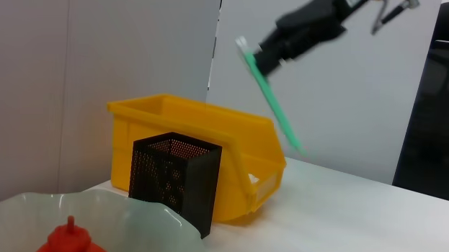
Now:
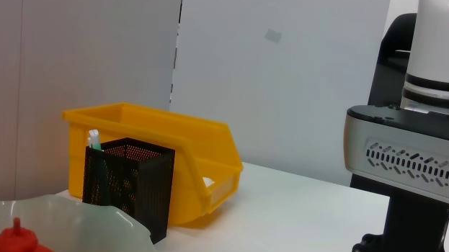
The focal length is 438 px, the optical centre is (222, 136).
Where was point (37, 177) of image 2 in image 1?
[81, 167]
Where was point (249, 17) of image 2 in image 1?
[293, 6]
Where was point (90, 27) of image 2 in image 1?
[134, 16]
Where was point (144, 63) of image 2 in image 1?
[185, 53]
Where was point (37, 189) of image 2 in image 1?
[80, 178]
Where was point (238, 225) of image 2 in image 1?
[281, 223]
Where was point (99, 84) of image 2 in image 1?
[142, 74]
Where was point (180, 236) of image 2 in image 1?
[224, 233]
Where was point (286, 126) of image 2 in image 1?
[328, 119]
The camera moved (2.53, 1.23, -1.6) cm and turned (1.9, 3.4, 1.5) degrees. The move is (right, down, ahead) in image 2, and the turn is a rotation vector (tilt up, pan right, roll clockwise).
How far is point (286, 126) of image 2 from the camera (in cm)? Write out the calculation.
Same point in image 1: (328, 119)
Lens distortion: small
Without the rotation = (328, 119) rotated by (-1.9, -3.4, -1.5) degrees = (300, 131)
Parallax in x = 300 − 286 = 14 px
Pixels from centre = 300 − 222 = 78 px
Depth = (focal length × move right − pixels from centre × move ahead) / parallax = (438 × 2.53 − 78 × (-1.6)) / 14 = (1108.14 − (-124.8)) / 14 = 1232.94 / 14 = 88.1 cm
